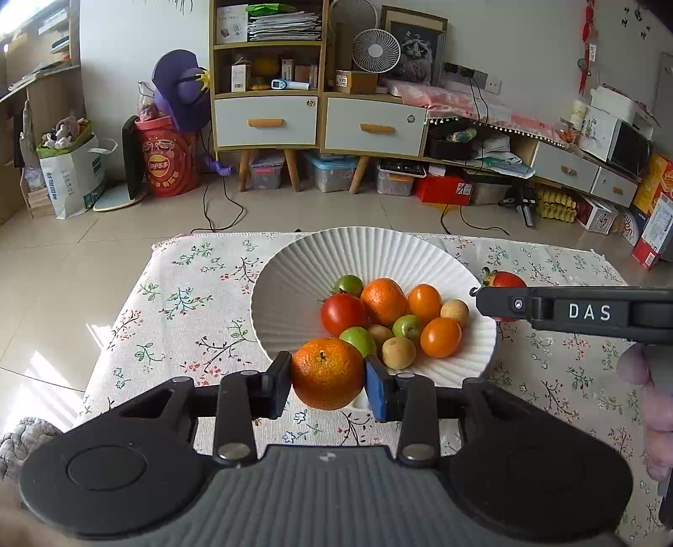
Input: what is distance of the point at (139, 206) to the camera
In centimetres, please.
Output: 108.2 cm.
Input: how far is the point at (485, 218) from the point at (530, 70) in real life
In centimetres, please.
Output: 84.3 cm.
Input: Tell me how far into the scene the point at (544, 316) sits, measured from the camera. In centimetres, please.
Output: 10.8 cm.
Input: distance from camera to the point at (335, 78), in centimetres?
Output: 90.9 cm.
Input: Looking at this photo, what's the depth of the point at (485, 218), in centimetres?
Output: 115.8 cm.
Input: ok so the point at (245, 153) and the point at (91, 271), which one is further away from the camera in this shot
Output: The point at (245, 153).
